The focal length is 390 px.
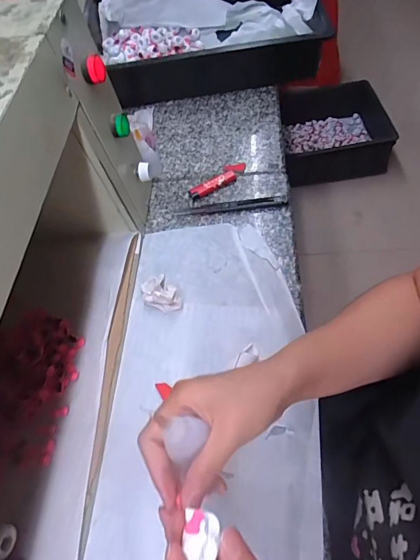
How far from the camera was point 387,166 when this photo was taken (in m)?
1.586

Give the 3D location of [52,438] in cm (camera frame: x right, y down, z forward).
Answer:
(-16.0, 15.9, 42.6)

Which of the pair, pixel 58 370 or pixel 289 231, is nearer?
pixel 58 370

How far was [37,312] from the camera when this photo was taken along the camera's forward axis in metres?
0.488

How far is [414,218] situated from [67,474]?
1.610 meters

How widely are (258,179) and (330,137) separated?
1303 mm

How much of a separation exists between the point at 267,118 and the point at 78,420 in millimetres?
544

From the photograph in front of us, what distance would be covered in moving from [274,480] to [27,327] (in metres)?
0.322

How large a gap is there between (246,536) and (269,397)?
0.169 metres

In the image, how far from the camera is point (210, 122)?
0.665m

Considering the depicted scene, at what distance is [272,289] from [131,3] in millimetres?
727

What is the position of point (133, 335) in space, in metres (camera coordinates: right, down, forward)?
(-0.088, 0.061, 0.469)

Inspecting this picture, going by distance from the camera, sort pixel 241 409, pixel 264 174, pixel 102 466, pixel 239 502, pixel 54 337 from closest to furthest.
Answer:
1. pixel 241 409
2. pixel 239 502
3. pixel 102 466
4. pixel 54 337
5. pixel 264 174

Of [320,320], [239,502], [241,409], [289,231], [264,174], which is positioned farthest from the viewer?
[320,320]

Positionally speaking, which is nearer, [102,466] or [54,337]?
[102,466]

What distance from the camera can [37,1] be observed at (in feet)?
1.148

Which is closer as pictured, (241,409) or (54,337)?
(241,409)

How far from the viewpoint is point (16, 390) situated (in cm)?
44.0

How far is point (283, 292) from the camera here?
478 mm

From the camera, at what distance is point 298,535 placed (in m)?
0.360

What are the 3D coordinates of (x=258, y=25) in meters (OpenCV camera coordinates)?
(0.102, -0.532, 0.745)

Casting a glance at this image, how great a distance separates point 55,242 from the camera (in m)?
0.523

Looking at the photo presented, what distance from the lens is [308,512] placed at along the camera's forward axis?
36.9 centimetres
